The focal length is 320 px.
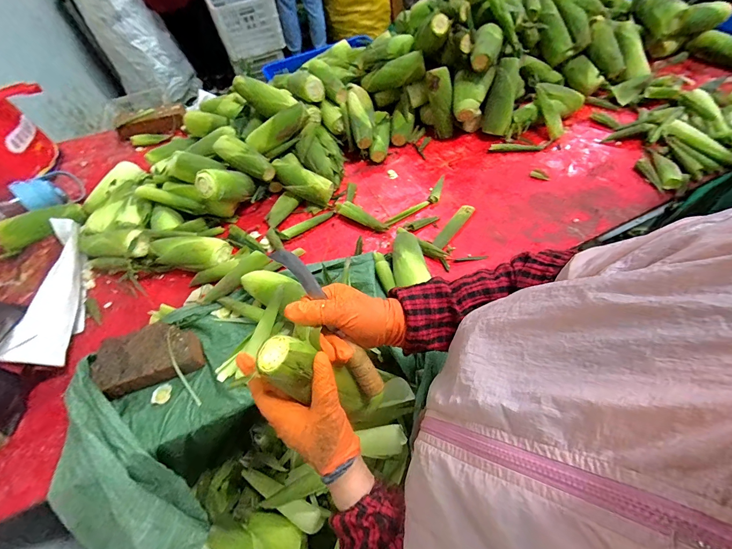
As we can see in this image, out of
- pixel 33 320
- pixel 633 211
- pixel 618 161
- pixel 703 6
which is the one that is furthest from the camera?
pixel 703 6

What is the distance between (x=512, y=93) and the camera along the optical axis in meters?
0.912

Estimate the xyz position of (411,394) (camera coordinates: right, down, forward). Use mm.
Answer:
(91, 240, 646)

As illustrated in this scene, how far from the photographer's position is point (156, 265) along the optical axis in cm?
78.1

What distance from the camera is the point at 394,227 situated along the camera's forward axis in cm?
79.7

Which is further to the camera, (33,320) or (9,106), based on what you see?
(9,106)

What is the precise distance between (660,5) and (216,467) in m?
1.816

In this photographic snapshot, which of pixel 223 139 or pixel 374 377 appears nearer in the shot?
pixel 374 377

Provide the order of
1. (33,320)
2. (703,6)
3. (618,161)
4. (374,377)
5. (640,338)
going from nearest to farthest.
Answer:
(640,338) < (374,377) < (33,320) < (618,161) < (703,6)

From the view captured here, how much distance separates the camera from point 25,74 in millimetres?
1653

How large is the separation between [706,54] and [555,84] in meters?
0.511

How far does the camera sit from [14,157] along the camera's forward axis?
0.894m

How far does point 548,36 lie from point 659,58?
395 mm

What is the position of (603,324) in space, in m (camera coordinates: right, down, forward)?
(0.154, 0.032, 0.211)

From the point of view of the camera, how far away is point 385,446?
0.624m

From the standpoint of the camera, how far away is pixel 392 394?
2.151 feet

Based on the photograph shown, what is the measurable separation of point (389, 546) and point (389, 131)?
3.131ft

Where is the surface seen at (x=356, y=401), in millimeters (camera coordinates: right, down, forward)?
(-12, 154, 395)

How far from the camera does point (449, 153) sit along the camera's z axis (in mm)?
946

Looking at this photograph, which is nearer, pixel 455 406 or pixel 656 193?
pixel 455 406

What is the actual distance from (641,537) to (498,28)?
3.593 feet

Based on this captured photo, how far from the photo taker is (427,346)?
1.247 feet

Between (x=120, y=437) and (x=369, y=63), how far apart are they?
1062 millimetres
